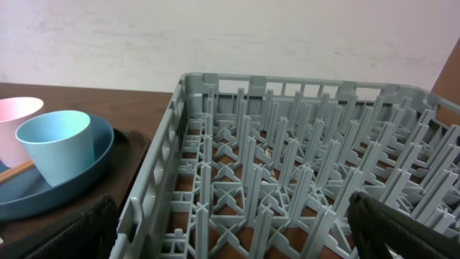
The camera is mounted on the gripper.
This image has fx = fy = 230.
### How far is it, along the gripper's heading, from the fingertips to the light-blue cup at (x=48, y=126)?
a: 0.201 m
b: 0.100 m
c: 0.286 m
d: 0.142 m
a: 0.201 m

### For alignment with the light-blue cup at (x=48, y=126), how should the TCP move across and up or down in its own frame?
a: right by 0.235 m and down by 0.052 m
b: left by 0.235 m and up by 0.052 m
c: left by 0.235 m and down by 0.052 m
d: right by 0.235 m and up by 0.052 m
c: left by 0.235 m and down by 0.052 m

